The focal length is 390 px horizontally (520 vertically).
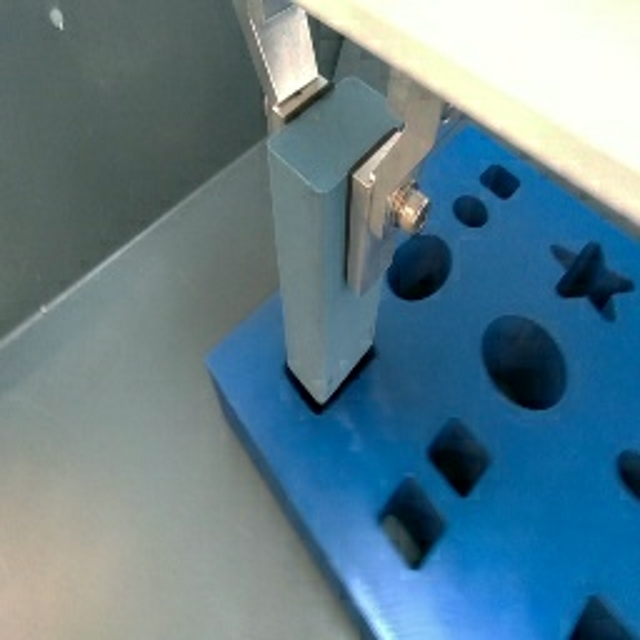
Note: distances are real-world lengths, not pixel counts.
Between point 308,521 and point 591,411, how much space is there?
0.462ft

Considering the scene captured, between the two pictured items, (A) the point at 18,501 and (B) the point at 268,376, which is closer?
(B) the point at 268,376

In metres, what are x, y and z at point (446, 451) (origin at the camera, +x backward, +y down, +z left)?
(-0.203, 0.052, -0.070)

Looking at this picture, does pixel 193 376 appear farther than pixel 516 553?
Yes

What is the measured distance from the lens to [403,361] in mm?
200

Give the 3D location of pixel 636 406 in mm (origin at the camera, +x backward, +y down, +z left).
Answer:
(-187, 31, -157)

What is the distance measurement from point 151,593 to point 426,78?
21.4 cm

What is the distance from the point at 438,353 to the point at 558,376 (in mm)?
64

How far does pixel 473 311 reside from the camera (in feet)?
0.699

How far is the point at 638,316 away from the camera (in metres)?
0.210

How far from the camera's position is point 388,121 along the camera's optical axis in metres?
0.122

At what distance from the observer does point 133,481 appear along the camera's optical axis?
224 millimetres

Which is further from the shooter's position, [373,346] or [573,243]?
[573,243]

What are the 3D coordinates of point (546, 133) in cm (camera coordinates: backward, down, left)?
(-6.3, -2.3, -3.8)

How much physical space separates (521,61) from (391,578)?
0.471 ft

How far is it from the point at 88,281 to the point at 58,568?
5.98 inches

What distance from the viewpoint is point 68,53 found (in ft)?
0.784

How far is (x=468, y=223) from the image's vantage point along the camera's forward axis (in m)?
0.263

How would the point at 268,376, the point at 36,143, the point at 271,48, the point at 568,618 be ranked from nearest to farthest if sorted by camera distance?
the point at 271,48, the point at 568,618, the point at 268,376, the point at 36,143

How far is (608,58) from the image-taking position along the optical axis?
2.38 inches

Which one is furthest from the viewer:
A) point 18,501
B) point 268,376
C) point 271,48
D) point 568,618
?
point 18,501

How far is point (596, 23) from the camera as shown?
0.203ft

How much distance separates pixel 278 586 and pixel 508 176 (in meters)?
0.242
